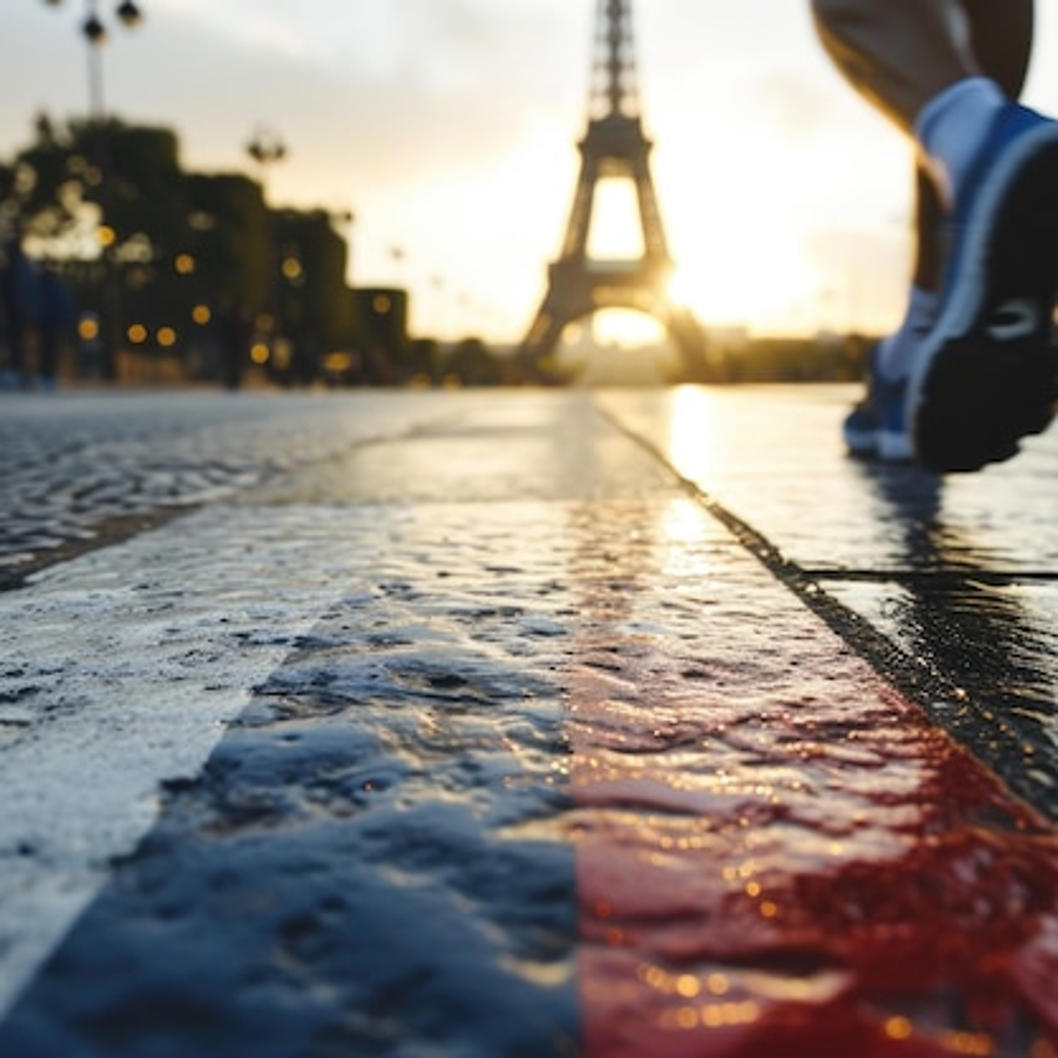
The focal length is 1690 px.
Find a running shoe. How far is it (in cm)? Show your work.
Pixel: (1005, 293)
Edges: (952, 470), (1054, 123)
Span in pixels = √((1054 - 952)² + (470 - 123)²) = 362 px
Actual span ≈ 27.6 cm
Distance = focal length · actual span / span in pixels = 1690 · 27.6 / 362 = 128.9 cm
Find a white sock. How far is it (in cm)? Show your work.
Pixel: (957, 130)
Edges: (945, 206), (978, 77)
Span in pixels = √((978 - 945)² + (206 - 77)²) = 133 px
Actual span ≈ 10.8 cm
Distance = focal length · actual span / span in pixels = 1690 · 10.8 / 133 = 137.2 cm
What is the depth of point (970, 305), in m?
1.29
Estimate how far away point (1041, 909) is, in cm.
62.3
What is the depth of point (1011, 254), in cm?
129.1
